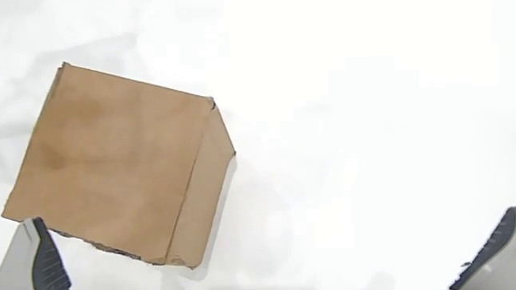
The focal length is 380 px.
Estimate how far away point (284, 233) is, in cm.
24.3
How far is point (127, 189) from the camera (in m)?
0.17
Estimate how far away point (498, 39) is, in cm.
25.4
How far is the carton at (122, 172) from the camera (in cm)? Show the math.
True size ≈ 8.0 cm
Edge pixels: (101, 249), (148, 83)
Apparent size = √((148 - 101)² + (249 - 83)²) = 173 px
Depth = focal length × true size / apparent size = 380 × 8.0 / 173 = 17.6 cm
